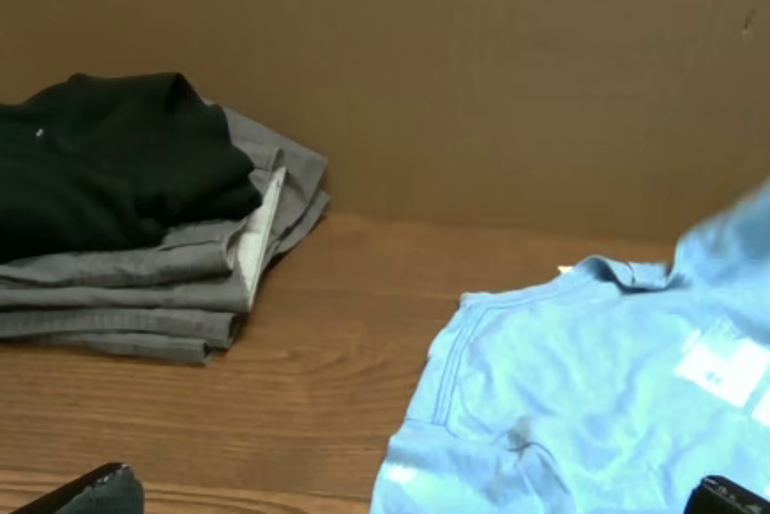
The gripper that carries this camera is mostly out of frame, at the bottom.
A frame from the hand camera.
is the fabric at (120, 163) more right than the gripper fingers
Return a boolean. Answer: False
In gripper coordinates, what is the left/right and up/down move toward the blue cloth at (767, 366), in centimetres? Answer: 26.3cm right and 16.5cm down
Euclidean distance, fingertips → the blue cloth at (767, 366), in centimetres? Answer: About 42.7cm
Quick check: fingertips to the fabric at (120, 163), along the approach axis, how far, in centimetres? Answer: About 34.0cm
